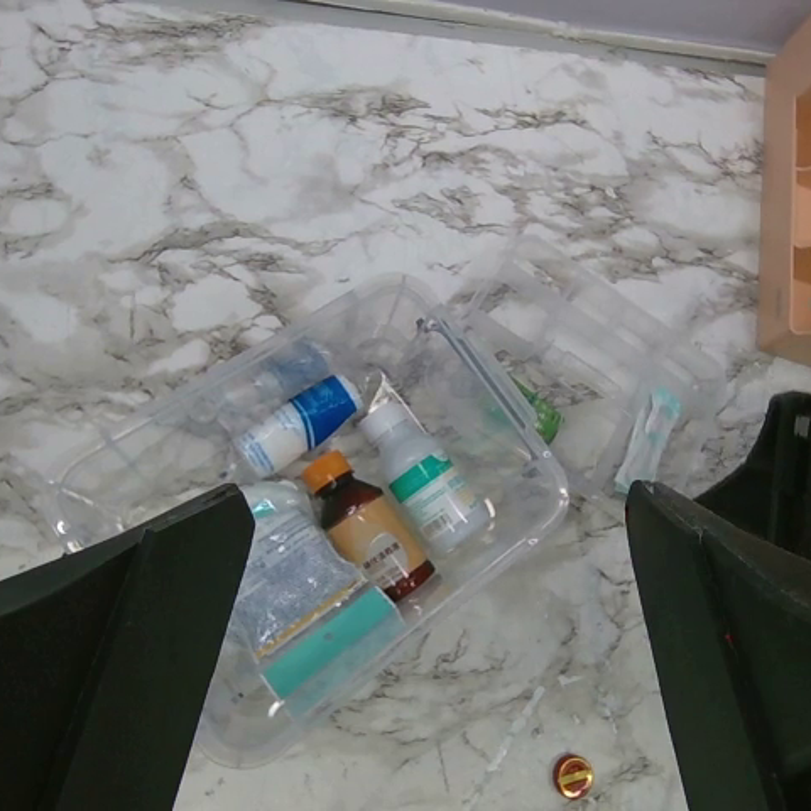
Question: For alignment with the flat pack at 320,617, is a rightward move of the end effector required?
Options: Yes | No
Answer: No

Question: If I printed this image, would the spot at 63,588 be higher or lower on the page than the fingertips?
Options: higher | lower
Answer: lower

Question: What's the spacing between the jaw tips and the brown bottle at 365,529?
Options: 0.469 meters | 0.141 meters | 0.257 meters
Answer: 0.257 meters

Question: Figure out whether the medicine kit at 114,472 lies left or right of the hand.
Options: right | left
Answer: left

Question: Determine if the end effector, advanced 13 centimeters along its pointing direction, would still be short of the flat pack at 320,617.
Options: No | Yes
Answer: No

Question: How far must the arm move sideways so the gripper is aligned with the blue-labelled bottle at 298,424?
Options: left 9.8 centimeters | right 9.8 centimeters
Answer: left 9.8 centimeters

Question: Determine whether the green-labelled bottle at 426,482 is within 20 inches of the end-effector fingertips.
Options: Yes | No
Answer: Yes

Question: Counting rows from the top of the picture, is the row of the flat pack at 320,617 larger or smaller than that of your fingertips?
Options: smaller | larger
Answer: larger

